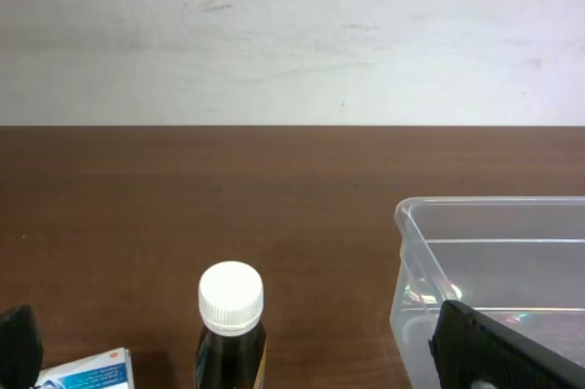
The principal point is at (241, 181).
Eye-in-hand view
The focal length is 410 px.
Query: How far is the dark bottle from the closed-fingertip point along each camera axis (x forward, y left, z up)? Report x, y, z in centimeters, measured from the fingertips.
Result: (9.3, 0.4, -5.0)
